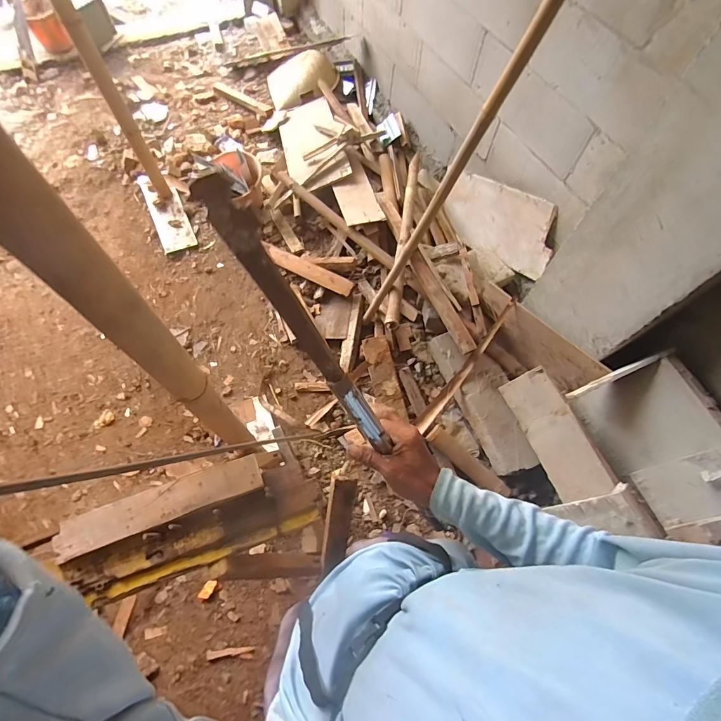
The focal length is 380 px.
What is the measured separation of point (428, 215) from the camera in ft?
3.932

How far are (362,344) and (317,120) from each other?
1330 mm

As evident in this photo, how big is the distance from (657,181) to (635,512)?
861mm

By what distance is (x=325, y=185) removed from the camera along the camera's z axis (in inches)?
69.99

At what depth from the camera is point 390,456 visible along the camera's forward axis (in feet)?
1.532

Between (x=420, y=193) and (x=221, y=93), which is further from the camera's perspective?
(x=221, y=93)

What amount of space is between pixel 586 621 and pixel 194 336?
1.690m

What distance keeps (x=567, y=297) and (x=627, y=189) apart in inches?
15.15

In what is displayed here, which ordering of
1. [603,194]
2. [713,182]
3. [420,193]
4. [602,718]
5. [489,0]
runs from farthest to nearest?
[420,193], [489,0], [603,194], [713,182], [602,718]

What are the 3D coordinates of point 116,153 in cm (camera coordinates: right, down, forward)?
(-132.5, -112.2, 208.4)

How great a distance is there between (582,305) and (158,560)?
4.338 ft

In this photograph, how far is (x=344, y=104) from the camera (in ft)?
7.169

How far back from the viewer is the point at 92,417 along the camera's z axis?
4.950 feet

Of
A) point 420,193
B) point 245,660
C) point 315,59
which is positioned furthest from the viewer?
point 315,59

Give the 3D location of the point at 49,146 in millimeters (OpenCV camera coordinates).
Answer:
(-1675, -1152, 2069)

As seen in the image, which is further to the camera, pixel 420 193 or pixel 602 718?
pixel 420 193

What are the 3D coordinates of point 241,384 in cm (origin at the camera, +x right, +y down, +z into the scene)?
(-49.0, 9.8, 158.1)

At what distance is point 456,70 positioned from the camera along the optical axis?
63.13 inches

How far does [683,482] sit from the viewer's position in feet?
3.734

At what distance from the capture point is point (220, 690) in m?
1.166

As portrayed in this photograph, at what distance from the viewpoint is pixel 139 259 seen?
6.028 ft

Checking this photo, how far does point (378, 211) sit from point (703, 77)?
43.76 inches
